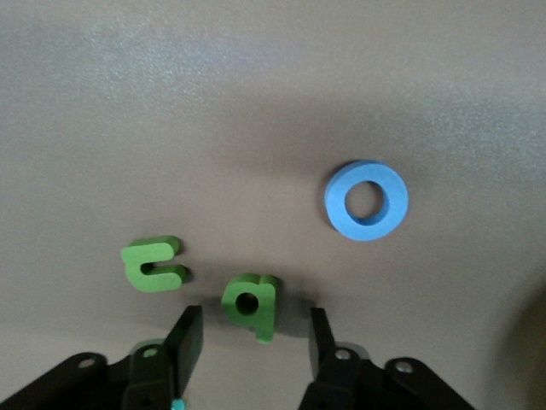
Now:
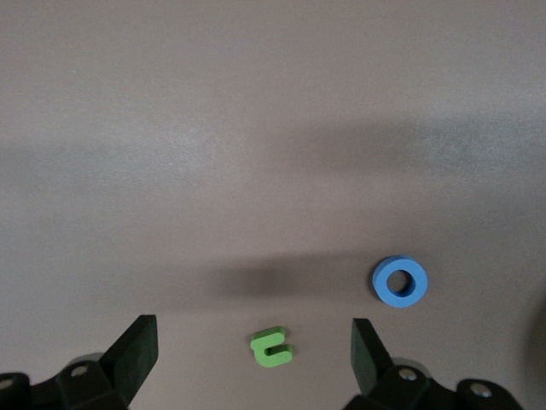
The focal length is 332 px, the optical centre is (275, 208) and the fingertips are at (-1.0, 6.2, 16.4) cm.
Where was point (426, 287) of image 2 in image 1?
[403, 214]
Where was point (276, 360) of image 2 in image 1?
[158, 283]
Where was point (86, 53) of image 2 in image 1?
out of view
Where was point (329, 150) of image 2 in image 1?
out of view
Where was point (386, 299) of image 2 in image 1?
[341, 225]
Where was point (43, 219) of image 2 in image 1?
out of view
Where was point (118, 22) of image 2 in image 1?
out of view
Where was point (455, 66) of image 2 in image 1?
out of view
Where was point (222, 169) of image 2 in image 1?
out of view
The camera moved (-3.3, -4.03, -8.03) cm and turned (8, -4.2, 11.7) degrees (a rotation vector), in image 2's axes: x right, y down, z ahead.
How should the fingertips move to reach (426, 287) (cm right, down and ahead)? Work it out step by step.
Match in image 1: (403, 214)
Lens distortion: small
With the camera's turn undone = (403, 214) rotated by (-8, 4.2, -11.7) degrees = (436, 232)
Disparity in y = 232 - 287 = -55 px
Pixels from centre = 232 - 208 = 24 px
Depth = (focal length * move down - pixels from centre * move ahead) / disparity = (332 * (-4.03) - 24 * (-8.03)) / (-55) = (-1337.96 - (-192.72)) / (-55) = -1145.24 / (-55) = 20.8 cm
Right of the camera = (x - centre x) * depth / focal length = (426 - 275) * 20.8 / 332 = 9.5 cm
Down from the camera = (y - centre y) * depth / focal length = (287 - 208) * 20.8 / 332 = 4.9 cm
Offset = (right, down, depth) - fingertips = (9.5, 4.9, 20.8) - (-1.0, 6.2, 16.4) = (10.5, -1.3, 4.4) cm
Would the fingertips close on that exact spot? no
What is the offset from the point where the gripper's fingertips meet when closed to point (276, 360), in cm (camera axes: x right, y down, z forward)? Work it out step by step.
Match in image 1: (158, 283)
Lens distortion: small
With the camera's turn undone = (158, 283) rotated by (-8, 4.2, -11.7) degrees = (202, 352)
Disparity in x = 202 - 276 = -74 px
Pixels from centre = 202 - 275 = -73 px
Depth = (focal length * move right - pixels from centre * move ahead) / disparity = (332 * (-3.3) - (-73) * (-8.03)) / (-74) = (-1095.6 - 586.19) / (-74) = -1681.79 / (-74) = 22.7 cm
Right of the camera = (x - centre x) * depth / focal length = (276 - 275) * 22.7 / 332 = 0.1 cm
Down from the camera = (y - centre y) * depth / focal length = (360 - 208) * 22.7 / 332 = 10.4 cm
Offset = (right, down, depth) - fingertips = (0.1, 10.4, 22.7) - (-1.0, 6.2, 16.4) = (1.1, 4.2, 6.3) cm
Would the fingertips close on that exact spot? no
